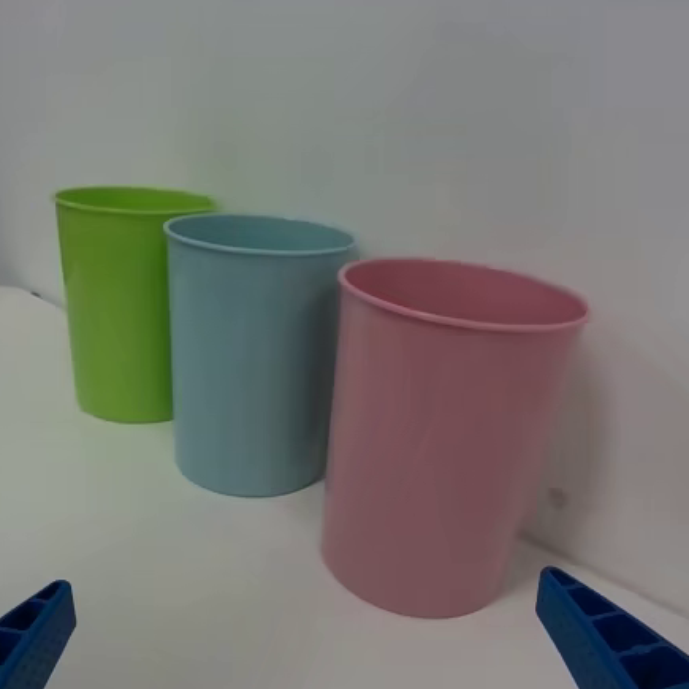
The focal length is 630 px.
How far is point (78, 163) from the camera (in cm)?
84.0
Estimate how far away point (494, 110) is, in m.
0.459
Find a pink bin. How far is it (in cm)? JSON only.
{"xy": [444, 406], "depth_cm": 37.0}
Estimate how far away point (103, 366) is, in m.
0.644
